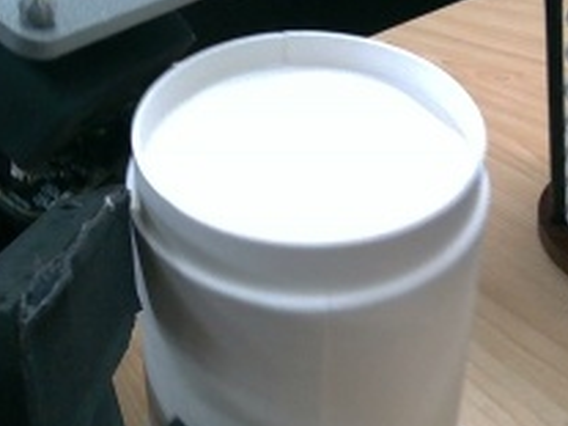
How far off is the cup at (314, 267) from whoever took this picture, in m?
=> 0.07 meters.
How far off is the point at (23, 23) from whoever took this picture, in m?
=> 0.09 meters.
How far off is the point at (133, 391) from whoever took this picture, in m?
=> 0.26 meters.
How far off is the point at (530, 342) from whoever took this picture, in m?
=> 0.23 meters.
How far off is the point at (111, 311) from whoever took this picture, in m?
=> 0.08 meters.
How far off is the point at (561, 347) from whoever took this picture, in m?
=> 0.23 meters.
